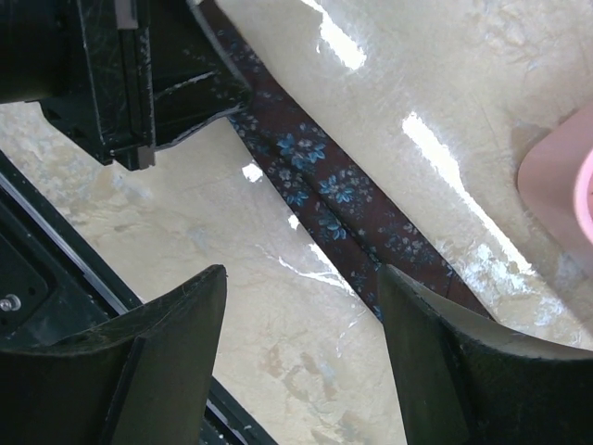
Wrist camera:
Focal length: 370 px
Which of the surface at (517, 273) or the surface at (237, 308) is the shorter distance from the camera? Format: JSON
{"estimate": "surface at (517, 273)"}
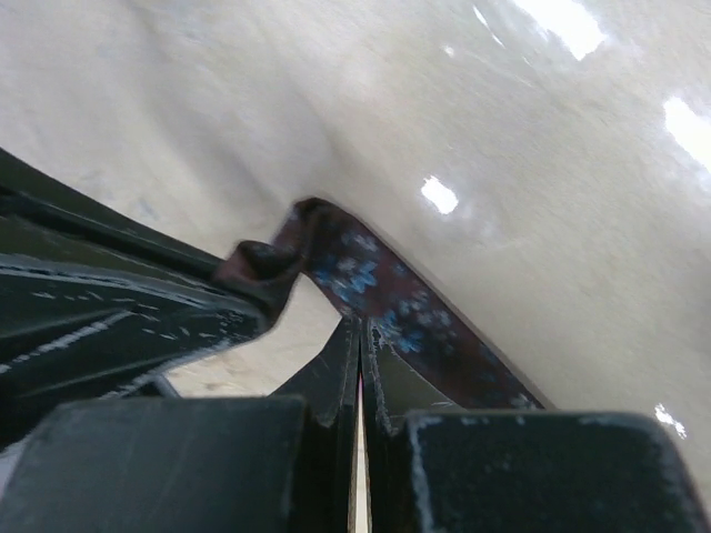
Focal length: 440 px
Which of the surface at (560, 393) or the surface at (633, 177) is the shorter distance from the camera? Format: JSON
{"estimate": "surface at (633, 177)"}
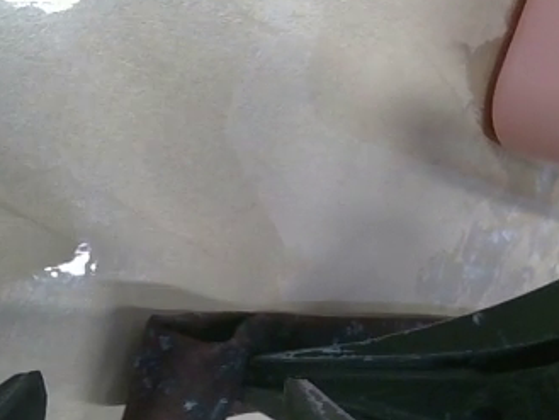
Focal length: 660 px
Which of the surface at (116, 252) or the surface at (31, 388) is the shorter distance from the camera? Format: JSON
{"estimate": "surface at (31, 388)"}
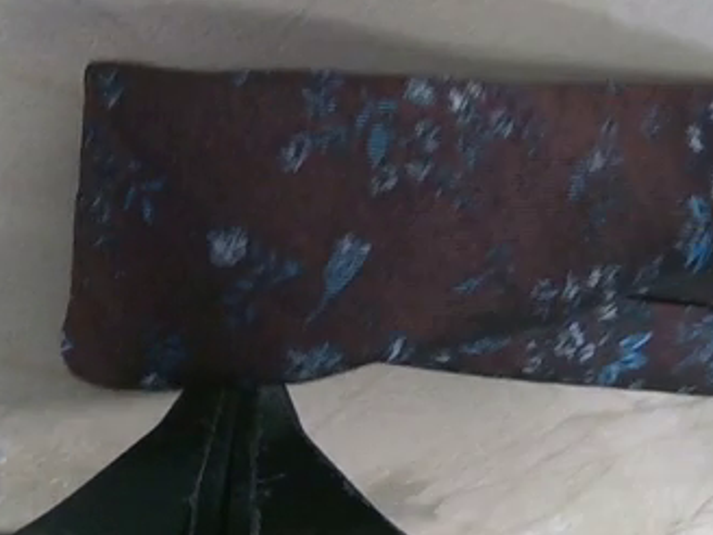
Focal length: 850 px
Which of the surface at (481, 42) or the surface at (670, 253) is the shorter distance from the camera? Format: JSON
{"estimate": "surface at (481, 42)"}
